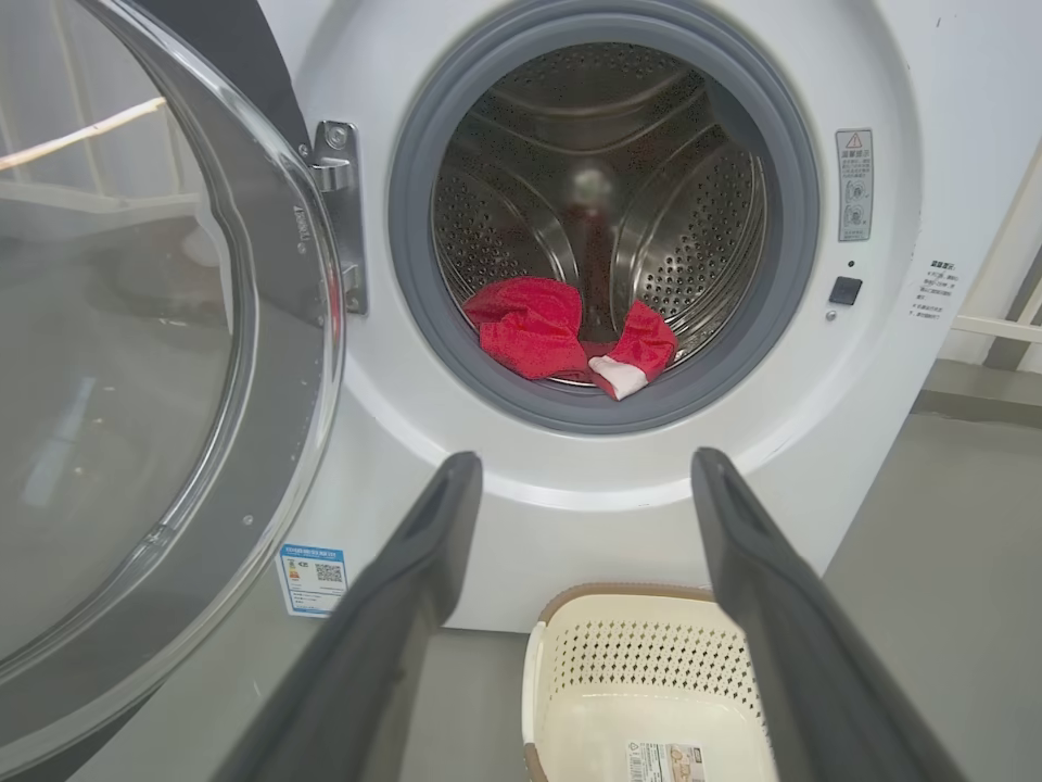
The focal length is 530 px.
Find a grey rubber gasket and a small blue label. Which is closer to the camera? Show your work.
Grey rubber gasket: at (543, 25), depth ≈ 34.5 cm
Small blue label: at (310, 566), depth ≈ 56.9 cm
Compare the depths: 34.5 < 56.9
Closer to the camera: grey rubber gasket
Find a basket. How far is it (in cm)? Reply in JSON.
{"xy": [639, 688], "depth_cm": 61.1}
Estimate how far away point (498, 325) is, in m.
0.519
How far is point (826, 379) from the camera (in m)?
0.478
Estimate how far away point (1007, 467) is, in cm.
122.3
